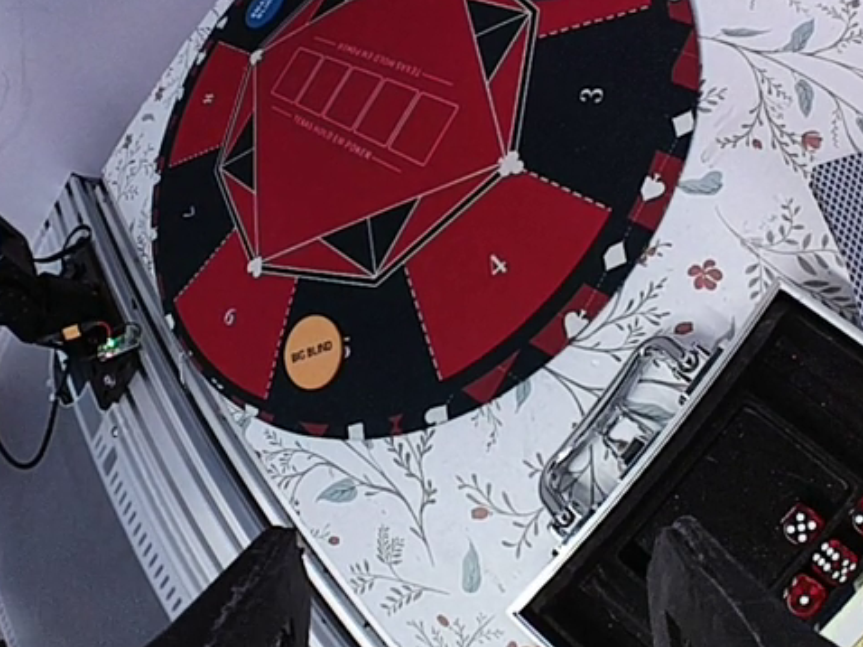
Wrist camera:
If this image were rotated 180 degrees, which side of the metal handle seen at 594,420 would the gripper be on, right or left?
right
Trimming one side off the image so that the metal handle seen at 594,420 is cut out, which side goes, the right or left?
right
